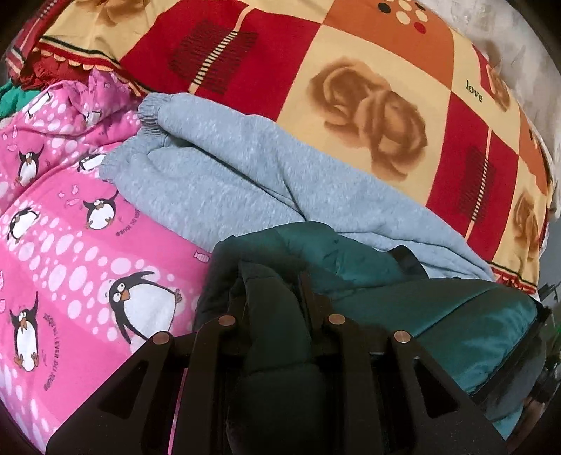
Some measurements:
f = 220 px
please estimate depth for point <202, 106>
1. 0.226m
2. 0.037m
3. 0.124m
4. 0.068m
1.
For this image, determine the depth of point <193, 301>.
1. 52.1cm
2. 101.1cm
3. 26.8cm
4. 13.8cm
4.
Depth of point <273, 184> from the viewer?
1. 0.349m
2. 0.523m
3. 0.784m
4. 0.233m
4.
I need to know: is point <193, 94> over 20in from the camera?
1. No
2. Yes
1.
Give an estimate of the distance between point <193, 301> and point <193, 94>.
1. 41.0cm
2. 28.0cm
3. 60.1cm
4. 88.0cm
2.
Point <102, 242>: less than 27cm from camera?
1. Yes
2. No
1.
